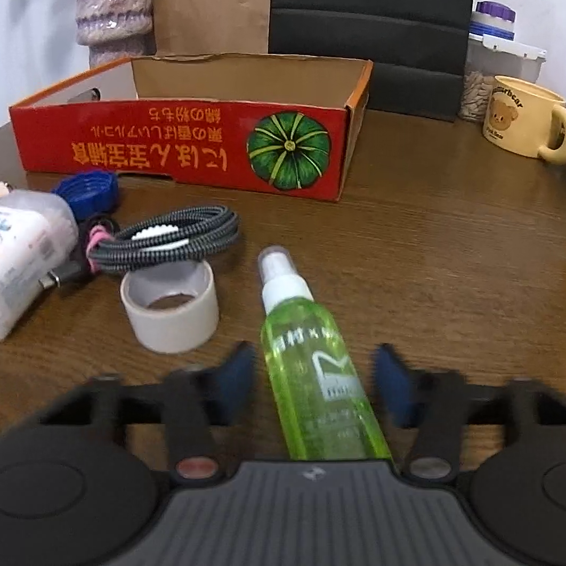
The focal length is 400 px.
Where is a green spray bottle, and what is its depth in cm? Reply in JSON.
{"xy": [328, 418], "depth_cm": 11.9}
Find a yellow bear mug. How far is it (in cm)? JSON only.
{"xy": [526, 117], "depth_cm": 38.0}
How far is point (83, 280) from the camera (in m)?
0.203
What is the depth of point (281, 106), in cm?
24.4
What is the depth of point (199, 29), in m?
0.501
